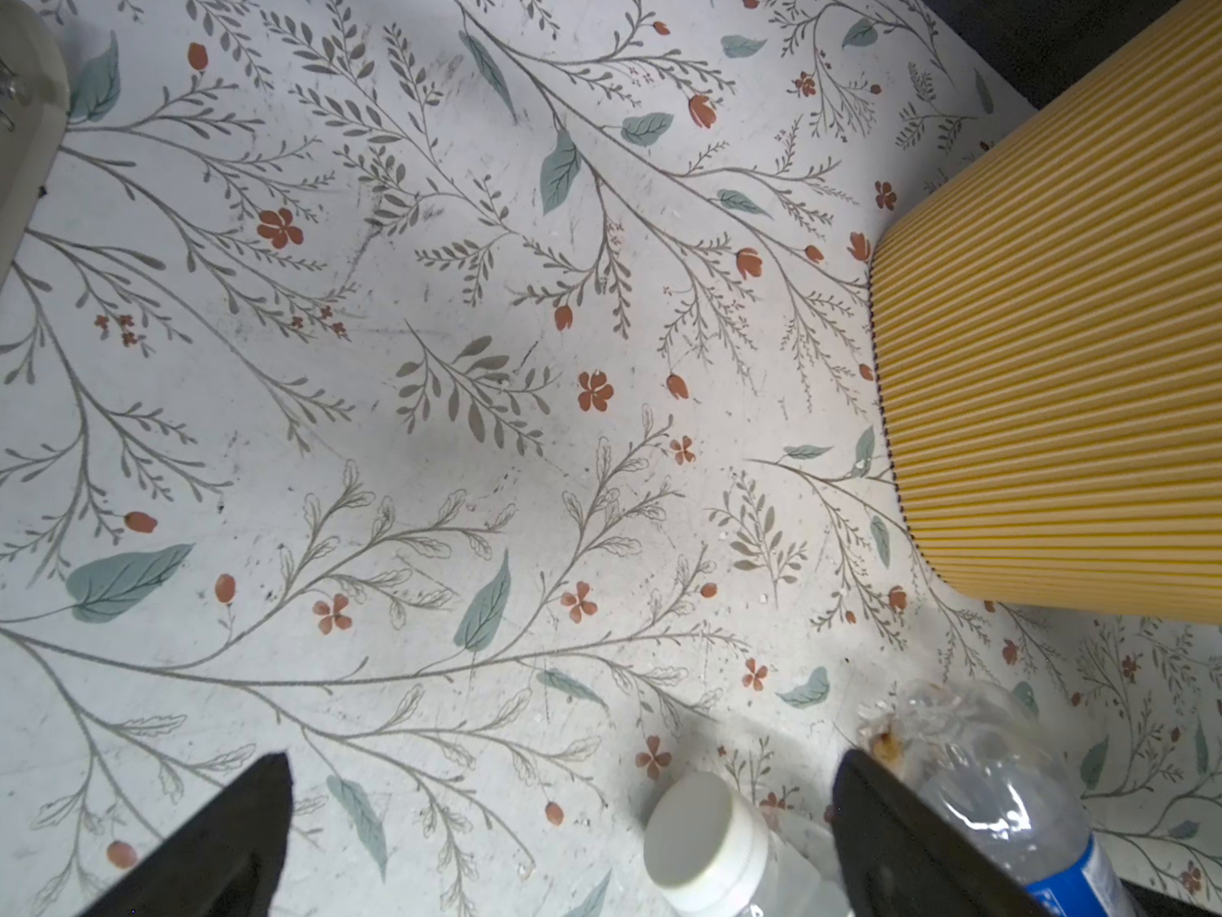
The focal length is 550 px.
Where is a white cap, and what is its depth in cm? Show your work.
Location: (708, 835)
Endpoints: (662, 893), (750, 805)
Apparent size = √((750 - 662)² + (893 - 805)²) = 124 px
True size ≈ 3.8 cm
Distance = focal length × true size / apparent size = 550 × 3.8 / 124 = 16.9 cm
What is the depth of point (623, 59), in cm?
25.6
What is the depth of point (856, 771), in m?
0.088
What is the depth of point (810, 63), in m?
0.298
